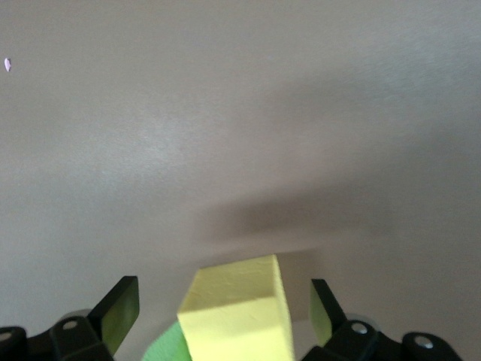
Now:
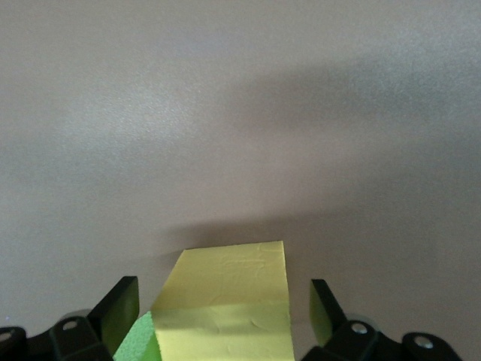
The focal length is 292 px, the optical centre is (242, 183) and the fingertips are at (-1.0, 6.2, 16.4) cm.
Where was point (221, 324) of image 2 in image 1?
[230, 320]
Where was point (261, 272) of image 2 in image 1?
[257, 279]
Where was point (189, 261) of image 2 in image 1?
[204, 277]
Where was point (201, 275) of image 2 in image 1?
[213, 286]
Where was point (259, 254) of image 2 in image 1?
[256, 266]
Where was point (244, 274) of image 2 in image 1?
[245, 282]
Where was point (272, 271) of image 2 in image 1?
[266, 278]
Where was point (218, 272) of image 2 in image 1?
[225, 282]
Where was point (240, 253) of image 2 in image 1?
[242, 267]
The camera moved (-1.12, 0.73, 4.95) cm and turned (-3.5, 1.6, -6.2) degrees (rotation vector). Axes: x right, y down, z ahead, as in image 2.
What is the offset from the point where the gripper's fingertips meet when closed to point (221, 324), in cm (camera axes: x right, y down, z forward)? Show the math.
Same point in image 1: (230, 320)
Lens distortion: small
Corrected for the turn = (230, 320) rotated by (3.5, -1.6, 6.2) degrees = (209, 297)
Disparity in y = 297 − 324 = -27 px
Pixels from centre = 297 − 183 = 114 px
Depth = (focal length × move down − pixels from centre × move ahead) / disparity = (292 × 0.73 − 114 × 4.95) / (-27) = (213.16 − 564.3) / (-27) = -351.14 / (-27) = 13.0 cm
Right of the camera = (x − centre x) × depth / focal length = (221 − 242) × 13.0 / 292 = -0.9 cm
Down from the camera = (y − centre y) × depth / focal length = (324 − 183) × 13.0 / 292 = 6.3 cm
From the fingertips = (right, down, depth) − fingertips = (-0.9, 6.3, 13.0) − (-1.0, 6.2, 16.4) = (0.1, 0.1, -3.4) cm
Between the fingers? maybe
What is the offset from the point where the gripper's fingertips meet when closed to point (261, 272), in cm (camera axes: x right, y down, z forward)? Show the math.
Same point in image 1: (257, 279)
Lens distortion: small
Corrected for the turn = (257, 279) rotated by (3.5, -1.6, 6.2) degrees = (239, 260)
Disparity in x = 239 − 261 = -22 px
Pixels from centre = 239 − 242 = -3 px
Depth = (focal length × move right − pixels from centre × move ahead) / disparity = (292 × (-1.12) − (-3) × 4.95) / (-22) = (-327.04 − (-14.85)) / (-22) = -312.19 / (-22) = 14.2 cm
Right of the camera = (x − centre x) × depth / focal length = (261 − 242) × 14.2 / 292 = 0.9 cm
Down from the camera = (y − centre y) × depth / focal length = (272 − 183) × 14.2 / 292 = 4.3 cm
From the fingertips = (right, down, depth) − fingertips = (0.9, 4.3, 14.2) − (-1.0, 6.2, 16.4) = (1.9, -1.9, -2.2) cm
Between the fingers? no
